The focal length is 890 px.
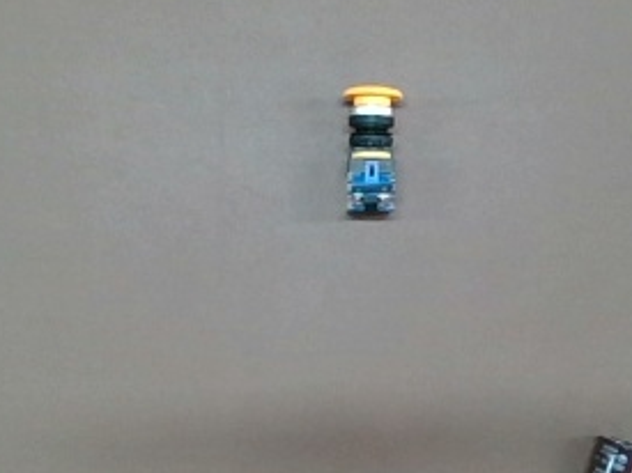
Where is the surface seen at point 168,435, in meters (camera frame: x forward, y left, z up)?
(0.599, 0.101, -0.136)

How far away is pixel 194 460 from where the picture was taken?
59.9cm

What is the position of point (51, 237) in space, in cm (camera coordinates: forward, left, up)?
(59.9, 17.8, -0.1)

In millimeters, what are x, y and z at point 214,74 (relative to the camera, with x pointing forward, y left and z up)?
(600, 67, 107)

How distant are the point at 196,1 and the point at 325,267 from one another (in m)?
0.196

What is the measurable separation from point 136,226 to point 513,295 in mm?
258

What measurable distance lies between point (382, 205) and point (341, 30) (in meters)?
0.123

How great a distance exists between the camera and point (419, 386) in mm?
599

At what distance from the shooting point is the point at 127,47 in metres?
0.600

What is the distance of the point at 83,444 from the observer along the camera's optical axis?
0.599m

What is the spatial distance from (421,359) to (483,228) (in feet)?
0.320

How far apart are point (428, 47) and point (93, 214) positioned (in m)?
0.250

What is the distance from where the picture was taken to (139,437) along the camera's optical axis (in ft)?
1.964

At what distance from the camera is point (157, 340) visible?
1.965 feet

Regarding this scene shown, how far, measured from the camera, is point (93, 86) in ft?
1.968

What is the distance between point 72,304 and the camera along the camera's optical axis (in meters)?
0.599

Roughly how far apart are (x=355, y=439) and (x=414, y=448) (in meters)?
0.041

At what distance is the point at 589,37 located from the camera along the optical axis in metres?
0.601
